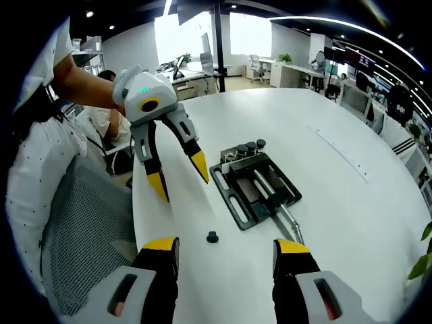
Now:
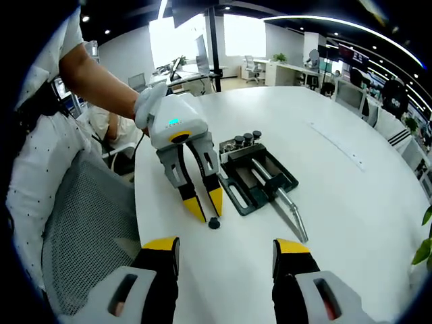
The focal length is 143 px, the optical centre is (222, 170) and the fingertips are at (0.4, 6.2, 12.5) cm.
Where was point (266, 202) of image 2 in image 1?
[268, 216]
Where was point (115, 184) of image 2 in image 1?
[112, 189]
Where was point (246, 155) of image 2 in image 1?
[249, 166]
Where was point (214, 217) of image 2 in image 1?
[212, 231]
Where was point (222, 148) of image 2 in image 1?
[223, 157]
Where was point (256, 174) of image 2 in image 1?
[259, 186]
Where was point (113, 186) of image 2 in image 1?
[110, 191]
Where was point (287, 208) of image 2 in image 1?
[289, 225]
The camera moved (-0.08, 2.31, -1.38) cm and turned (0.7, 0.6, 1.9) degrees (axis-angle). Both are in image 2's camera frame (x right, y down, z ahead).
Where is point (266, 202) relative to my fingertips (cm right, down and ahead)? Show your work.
Same point in image 1: (268, 216)
Lens distortion: too large to triangulate
Estimated depth ≈ 23.7 cm
Right of the camera ≈ 7.8 cm
Down from the camera ≈ 5.5 cm
Offset = (right, down, depth) - fingertips = (7.8, 5.5, 23.7) - (0.4, 6.2, 12.5) = (7.4, -0.7, 11.2) cm
Between the fingers? no
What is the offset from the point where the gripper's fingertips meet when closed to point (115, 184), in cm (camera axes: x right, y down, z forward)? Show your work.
Same point in image 1: (112, 189)
Lens distortion: too large to triangulate
Estimated depth ≈ 24.8 cm
Right of the camera ≈ -23.4 cm
Down from the camera ≈ 3.0 cm
Offset = (right, down, depth) - fingertips = (-23.4, 3.0, 24.8) - (0.4, 6.2, 12.5) = (-23.8, -3.2, 12.3) cm
Between the fingers? no
